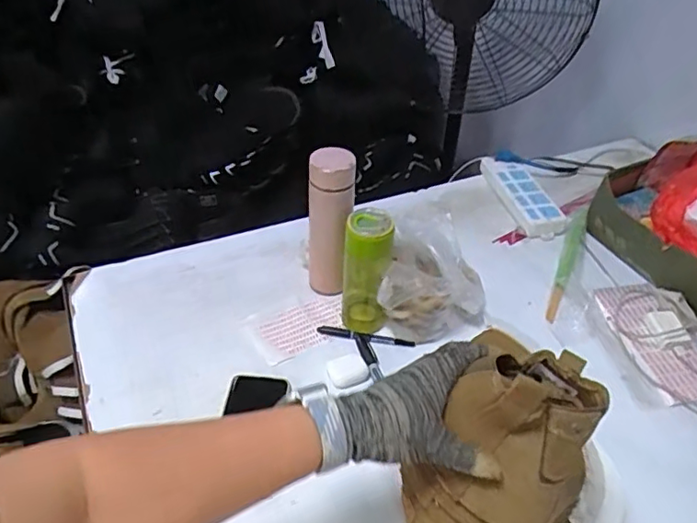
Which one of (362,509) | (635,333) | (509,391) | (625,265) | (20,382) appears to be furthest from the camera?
(20,382)

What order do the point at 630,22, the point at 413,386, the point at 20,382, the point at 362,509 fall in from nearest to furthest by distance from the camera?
the point at 413,386 → the point at 362,509 → the point at 630,22 → the point at 20,382

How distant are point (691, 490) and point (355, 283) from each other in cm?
51.2

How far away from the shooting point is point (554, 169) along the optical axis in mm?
1291

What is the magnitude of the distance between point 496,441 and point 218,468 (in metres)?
0.22

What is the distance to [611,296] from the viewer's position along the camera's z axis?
96.3 centimetres

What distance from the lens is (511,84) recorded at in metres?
1.49

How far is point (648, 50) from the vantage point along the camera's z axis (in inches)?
54.77

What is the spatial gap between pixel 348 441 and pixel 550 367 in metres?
0.17

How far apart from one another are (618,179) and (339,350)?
2.030ft

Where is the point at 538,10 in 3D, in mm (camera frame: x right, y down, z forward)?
(431, -569, 1337)

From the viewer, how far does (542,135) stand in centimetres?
160.7

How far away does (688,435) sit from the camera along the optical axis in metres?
0.79

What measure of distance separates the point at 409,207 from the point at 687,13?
2.651 ft

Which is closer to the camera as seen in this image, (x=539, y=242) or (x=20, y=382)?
(x=539, y=242)

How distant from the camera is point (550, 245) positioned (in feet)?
3.51

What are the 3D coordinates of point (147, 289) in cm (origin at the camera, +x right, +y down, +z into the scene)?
(-33.3, 4.6, 97.4)

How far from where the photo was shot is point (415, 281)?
2.588ft

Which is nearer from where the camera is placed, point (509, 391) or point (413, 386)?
point (509, 391)

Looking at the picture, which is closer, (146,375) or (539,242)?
(146,375)

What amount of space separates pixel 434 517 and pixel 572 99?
123.3 cm

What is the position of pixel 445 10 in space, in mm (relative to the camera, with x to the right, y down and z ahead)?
(227, -586, 1377)

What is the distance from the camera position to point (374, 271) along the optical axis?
864 mm
